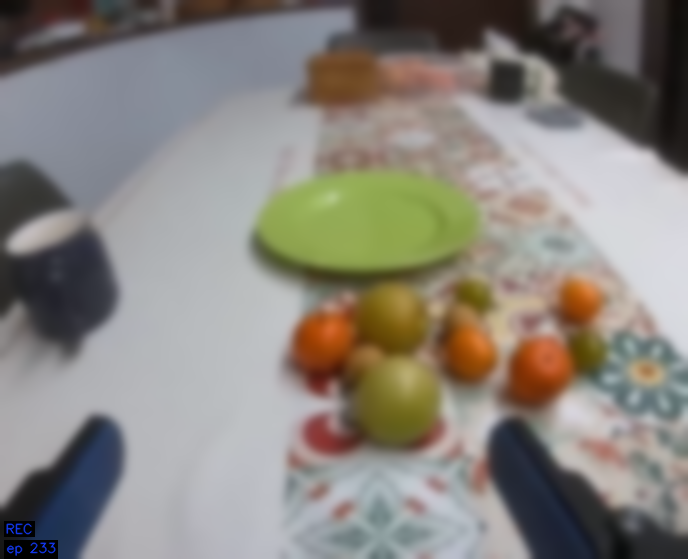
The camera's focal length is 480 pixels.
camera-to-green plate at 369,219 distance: 491 millimeters
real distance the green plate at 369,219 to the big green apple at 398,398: 278 millimeters
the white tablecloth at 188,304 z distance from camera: 391 millimeters
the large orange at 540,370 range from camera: 261 millimeters
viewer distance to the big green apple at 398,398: 243 millimeters
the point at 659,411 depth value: 258 millimeters
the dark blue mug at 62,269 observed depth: 320 millimeters
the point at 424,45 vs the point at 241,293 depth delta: 1008 millimeters
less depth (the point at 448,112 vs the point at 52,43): The point at 448,112
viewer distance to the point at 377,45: 1417 millimeters
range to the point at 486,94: 1076 millimeters
